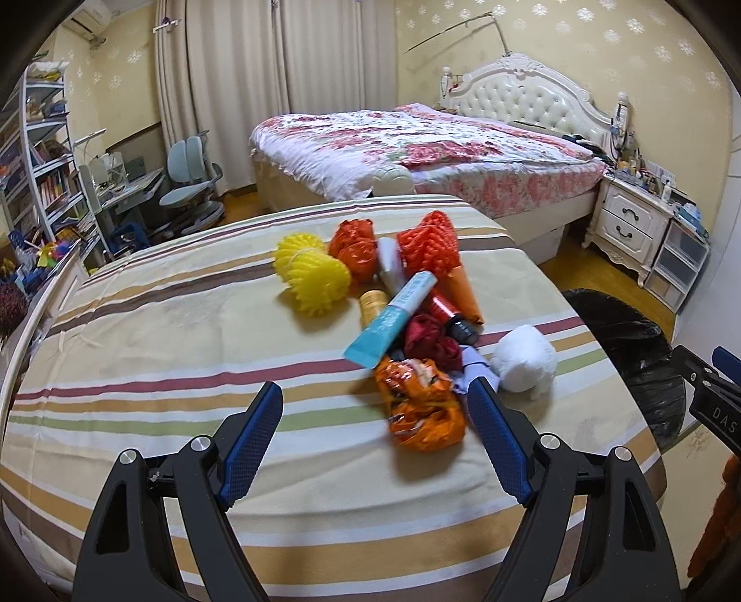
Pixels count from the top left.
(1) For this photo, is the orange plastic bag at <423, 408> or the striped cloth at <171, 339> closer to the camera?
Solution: the orange plastic bag
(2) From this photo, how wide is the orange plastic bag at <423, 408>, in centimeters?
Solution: roughly 3.7 centimeters
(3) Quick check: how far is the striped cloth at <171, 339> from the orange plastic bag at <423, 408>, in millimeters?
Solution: roughly 237 millimeters
